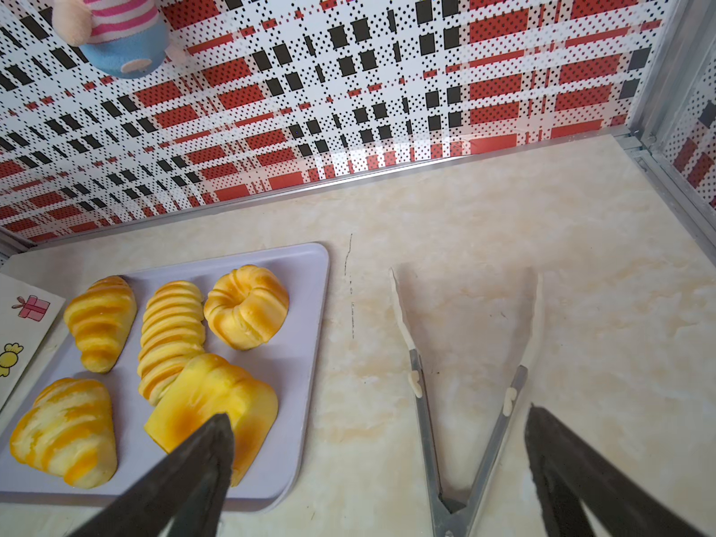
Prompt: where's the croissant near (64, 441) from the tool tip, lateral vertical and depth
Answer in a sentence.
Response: The three-part move needed to put the fingertips on the croissant near (64, 441) is 308mm left, 189mm down and 126mm forward.

